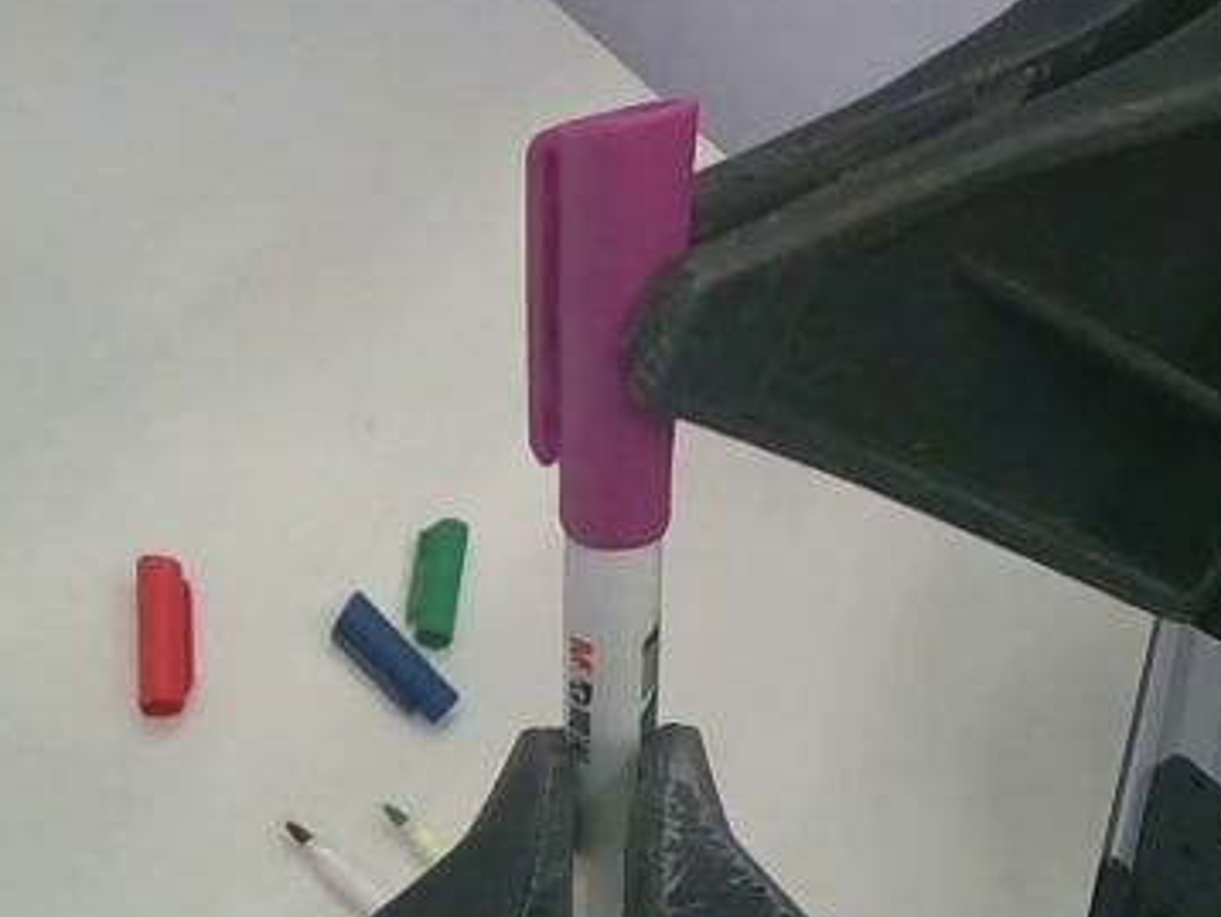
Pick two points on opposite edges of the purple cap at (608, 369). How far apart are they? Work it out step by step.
Actual size ≈ 3.9 cm
Opposite edges: (604, 547), (614, 114)
Apparent size = √((614 − 604)² + (547 − 114)²) = 433 px
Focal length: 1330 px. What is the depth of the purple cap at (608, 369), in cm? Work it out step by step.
Depth = focal length × actual size ÷ apparent size = 1330 × 3.9 ÷ 433 = 12.0 cm
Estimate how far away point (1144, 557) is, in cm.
15.4
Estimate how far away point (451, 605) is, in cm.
38.5
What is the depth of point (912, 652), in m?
0.504
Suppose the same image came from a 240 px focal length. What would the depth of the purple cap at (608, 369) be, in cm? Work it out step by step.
Depth = focal length × actual size ÷ apparent size = 240 × 3.9 ÷ 433 = 2.2 cm
